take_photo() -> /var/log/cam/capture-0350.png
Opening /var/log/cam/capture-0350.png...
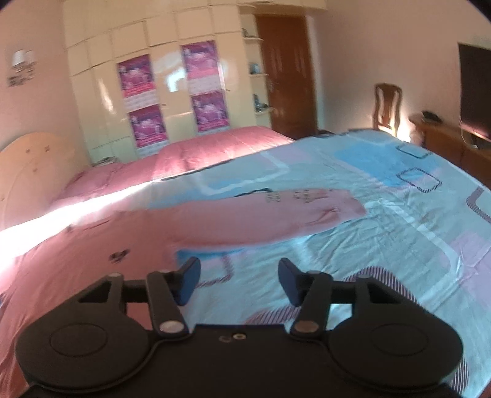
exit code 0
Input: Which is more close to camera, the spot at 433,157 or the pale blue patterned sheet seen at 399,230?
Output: the pale blue patterned sheet seen at 399,230
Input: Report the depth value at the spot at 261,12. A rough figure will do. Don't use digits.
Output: two hundred ten centimetres
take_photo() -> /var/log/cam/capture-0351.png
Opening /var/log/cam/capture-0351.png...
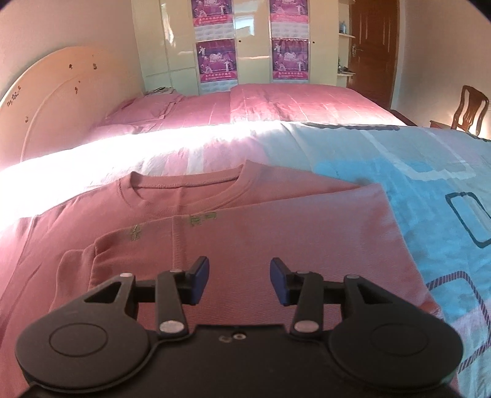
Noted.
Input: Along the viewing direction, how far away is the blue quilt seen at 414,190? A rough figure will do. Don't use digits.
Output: twenty-six centimetres
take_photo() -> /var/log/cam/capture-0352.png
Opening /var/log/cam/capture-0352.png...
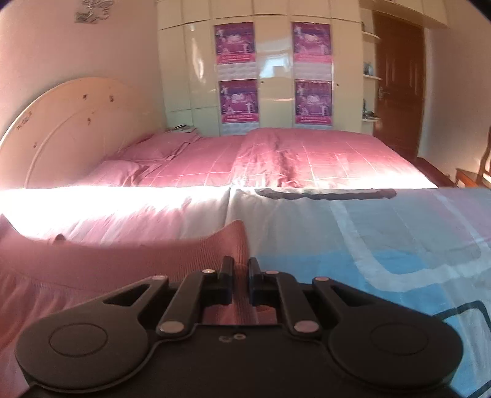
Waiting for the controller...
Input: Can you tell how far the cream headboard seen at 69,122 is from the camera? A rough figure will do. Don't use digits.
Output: ninety-seven centimetres
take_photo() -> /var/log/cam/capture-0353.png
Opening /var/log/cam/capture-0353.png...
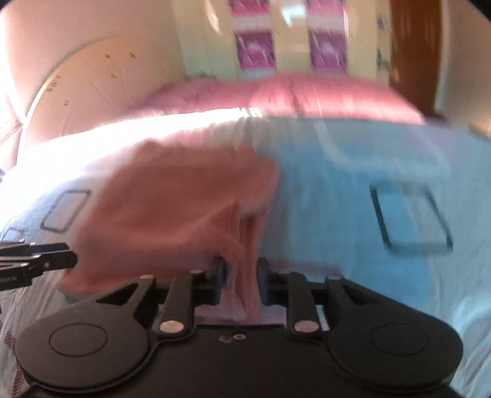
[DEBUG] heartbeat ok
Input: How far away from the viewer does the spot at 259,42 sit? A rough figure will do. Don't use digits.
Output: one hundred eighty-three centimetres
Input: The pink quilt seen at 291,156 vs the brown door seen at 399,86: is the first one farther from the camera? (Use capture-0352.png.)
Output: no
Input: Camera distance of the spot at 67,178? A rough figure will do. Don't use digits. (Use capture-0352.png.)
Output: one hundred two centimetres
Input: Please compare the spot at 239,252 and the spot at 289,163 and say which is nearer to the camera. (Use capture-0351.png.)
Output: the spot at 239,252
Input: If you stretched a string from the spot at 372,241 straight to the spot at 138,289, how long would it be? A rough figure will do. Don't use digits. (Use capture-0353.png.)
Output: twenty-four centimetres
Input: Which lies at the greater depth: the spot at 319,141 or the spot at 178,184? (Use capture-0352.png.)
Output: the spot at 319,141
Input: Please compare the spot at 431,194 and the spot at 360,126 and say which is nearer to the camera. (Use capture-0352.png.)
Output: the spot at 431,194
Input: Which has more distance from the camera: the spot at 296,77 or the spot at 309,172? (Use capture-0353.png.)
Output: the spot at 296,77
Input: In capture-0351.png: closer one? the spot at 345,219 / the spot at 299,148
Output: the spot at 345,219
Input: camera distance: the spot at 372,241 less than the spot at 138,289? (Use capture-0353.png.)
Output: no
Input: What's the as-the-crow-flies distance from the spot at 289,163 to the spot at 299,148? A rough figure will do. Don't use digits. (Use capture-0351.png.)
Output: four centimetres
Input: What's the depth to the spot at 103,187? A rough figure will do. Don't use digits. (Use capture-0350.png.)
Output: one hundred fifty-one centimetres
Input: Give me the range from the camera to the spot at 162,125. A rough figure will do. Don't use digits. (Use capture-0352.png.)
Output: two hundred eleven centimetres
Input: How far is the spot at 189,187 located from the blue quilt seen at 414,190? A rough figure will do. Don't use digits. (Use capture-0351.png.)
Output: thirty-two centimetres
